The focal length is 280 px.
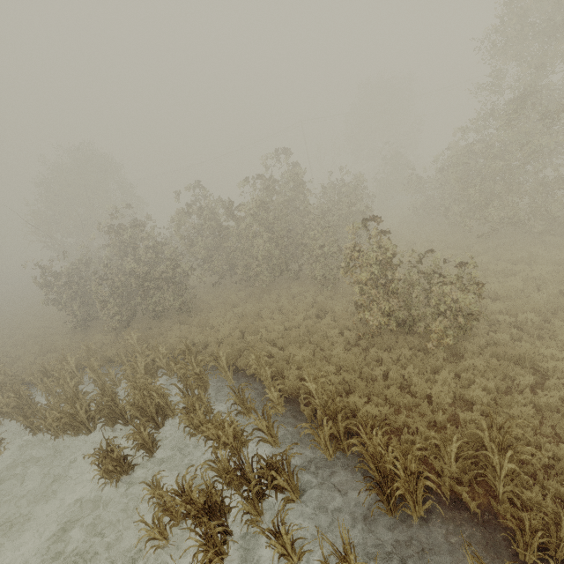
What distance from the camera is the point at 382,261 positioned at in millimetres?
9414

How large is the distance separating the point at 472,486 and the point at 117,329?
60.4 feet

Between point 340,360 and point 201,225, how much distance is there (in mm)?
12815

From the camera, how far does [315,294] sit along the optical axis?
1518 cm

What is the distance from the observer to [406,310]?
9539 mm

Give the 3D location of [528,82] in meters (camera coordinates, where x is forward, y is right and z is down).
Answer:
(12.50, 10.92, -8.85)

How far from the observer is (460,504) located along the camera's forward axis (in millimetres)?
5637

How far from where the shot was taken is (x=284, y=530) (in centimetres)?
493

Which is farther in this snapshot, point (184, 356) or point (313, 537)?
point (184, 356)

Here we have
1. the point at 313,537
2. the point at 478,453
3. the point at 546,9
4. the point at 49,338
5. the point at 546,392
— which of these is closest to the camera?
the point at 478,453

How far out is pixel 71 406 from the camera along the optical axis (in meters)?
9.65

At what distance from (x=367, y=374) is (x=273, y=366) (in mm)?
3222

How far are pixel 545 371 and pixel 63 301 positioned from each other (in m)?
23.5

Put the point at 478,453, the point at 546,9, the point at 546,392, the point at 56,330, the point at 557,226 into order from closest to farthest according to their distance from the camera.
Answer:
1. the point at 478,453
2. the point at 546,392
3. the point at 546,9
4. the point at 557,226
5. the point at 56,330

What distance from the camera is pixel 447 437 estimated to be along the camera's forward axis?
5.79 m

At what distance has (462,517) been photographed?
5453 millimetres

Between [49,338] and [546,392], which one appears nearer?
[546,392]

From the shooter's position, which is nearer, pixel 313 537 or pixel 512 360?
pixel 313 537

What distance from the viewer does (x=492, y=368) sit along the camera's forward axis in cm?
805

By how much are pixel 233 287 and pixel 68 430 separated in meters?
11.2

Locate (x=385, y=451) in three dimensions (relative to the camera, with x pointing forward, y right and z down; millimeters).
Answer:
(5469, 2008, 3290)
